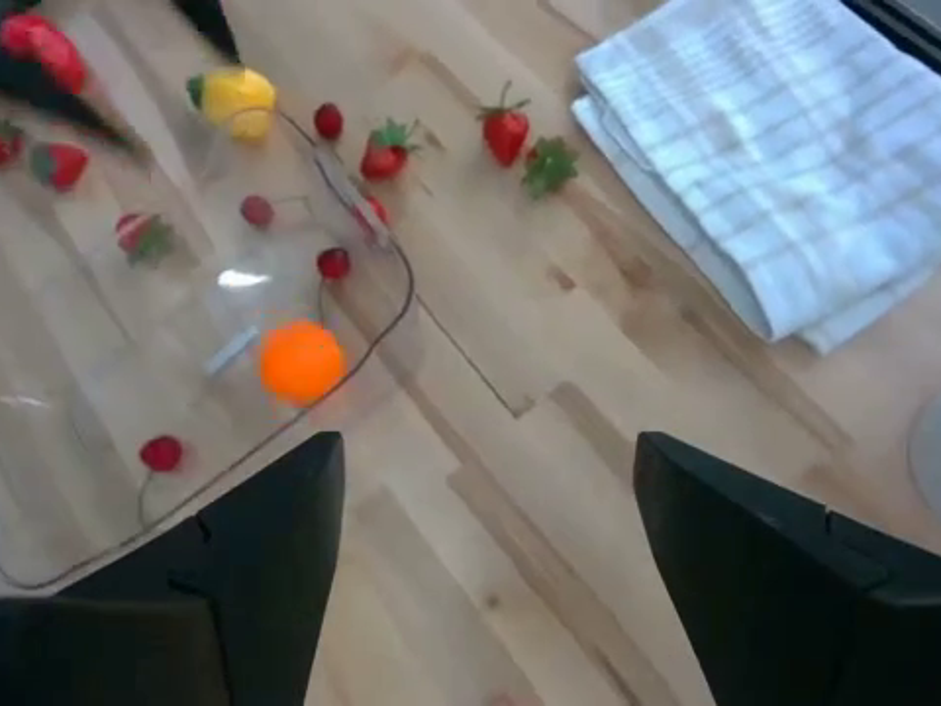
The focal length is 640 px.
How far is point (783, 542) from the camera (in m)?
0.068
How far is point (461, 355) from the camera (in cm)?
41.4
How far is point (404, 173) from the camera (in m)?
0.460
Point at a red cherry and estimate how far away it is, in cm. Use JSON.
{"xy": [163, 450], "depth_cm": 40.3}
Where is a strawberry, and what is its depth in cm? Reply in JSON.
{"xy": [502, 118], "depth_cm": 42.8}
